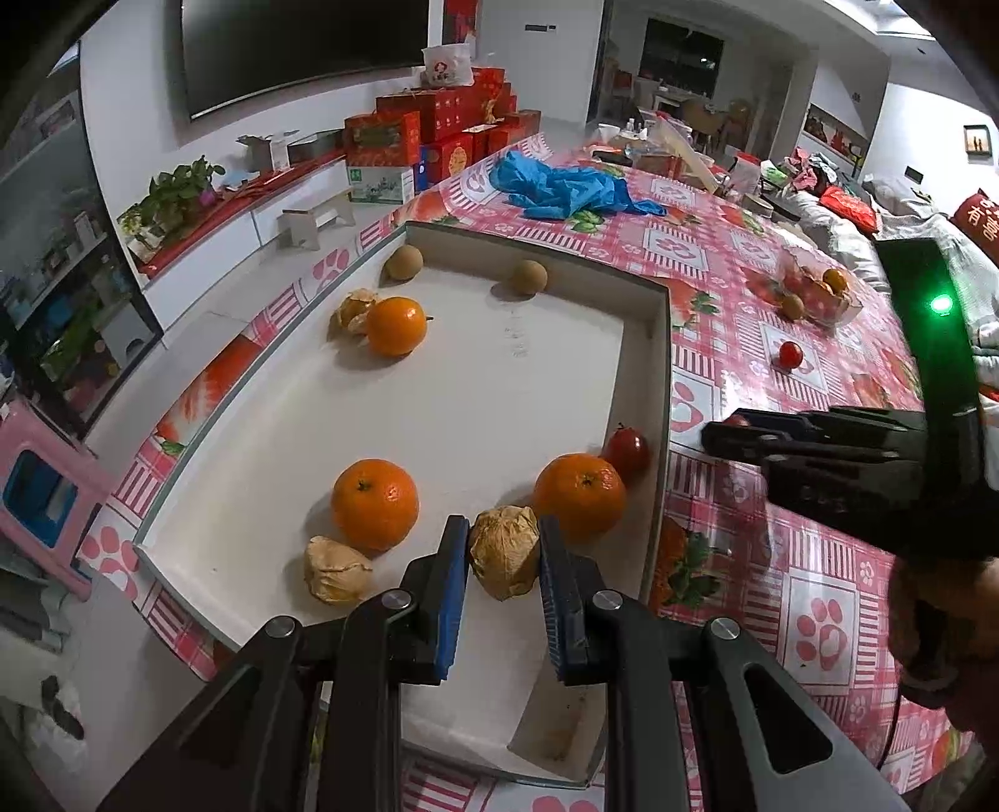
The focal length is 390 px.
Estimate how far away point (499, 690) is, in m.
0.13
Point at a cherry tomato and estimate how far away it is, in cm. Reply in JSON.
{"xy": [625, 449], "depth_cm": 17.7}
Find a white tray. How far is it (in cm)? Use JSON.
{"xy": [507, 385], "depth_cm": 21.7}
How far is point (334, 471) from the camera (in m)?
0.18
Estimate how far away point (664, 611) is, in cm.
15.1
